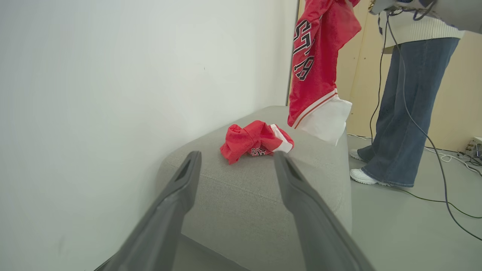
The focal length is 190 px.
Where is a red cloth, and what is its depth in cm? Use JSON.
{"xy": [257, 140], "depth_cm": 47.1}
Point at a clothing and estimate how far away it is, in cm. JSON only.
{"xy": [399, 141], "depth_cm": 86.2}
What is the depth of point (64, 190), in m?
0.41
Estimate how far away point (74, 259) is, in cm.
44.8
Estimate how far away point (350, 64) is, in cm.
165.2
